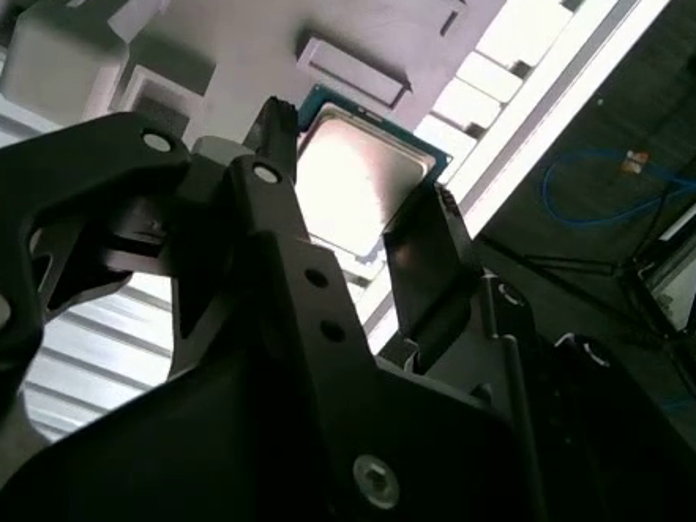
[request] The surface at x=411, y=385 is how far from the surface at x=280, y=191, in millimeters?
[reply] 41 mm.
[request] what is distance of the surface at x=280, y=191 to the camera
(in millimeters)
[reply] 108 mm.
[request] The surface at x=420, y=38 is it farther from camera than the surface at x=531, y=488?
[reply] Yes.
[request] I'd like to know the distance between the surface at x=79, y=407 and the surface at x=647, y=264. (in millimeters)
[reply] 1236 mm.
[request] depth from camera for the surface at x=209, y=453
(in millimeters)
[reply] 67 mm.
